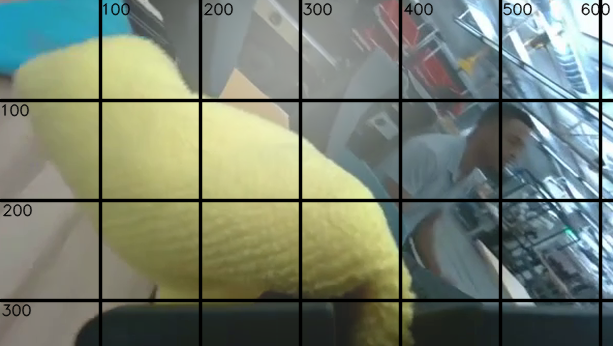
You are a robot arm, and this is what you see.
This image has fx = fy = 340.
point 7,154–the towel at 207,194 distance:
0.32 metres.
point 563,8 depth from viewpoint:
3.85 metres.
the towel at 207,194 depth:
0.07 metres.
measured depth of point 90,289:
0.28 metres.
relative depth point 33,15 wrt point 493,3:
-3.79 metres.
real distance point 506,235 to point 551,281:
0.73 metres.
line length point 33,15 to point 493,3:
5.03 metres.
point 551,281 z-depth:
4.17 metres.
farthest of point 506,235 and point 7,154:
Point 506,235.
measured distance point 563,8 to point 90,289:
5.20 metres.
